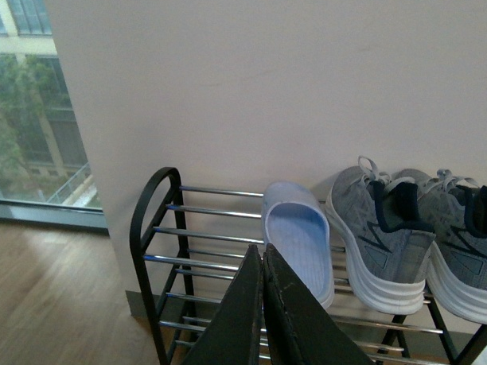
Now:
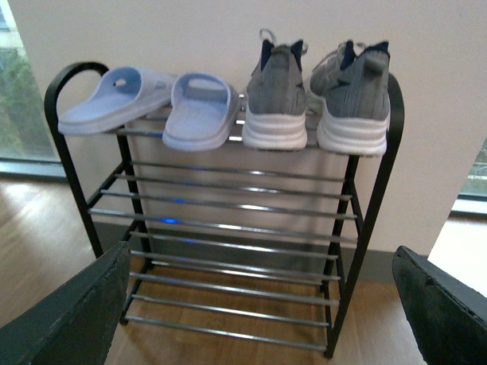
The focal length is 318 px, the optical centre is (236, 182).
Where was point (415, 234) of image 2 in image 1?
hidden
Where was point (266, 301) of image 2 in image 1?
hidden
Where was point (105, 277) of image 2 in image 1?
on the gripper
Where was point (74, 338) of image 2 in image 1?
on the gripper
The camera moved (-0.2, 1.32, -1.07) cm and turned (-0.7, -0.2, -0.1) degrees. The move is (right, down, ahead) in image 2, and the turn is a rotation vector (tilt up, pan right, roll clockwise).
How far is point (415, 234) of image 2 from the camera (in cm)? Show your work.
Match in image 1: hidden, so can't triangulate
Depth by eye ≈ 65.9 cm
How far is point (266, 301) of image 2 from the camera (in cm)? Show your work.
Match in image 1: hidden, so can't triangulate
Depth by eye ≈ 79.4 cm
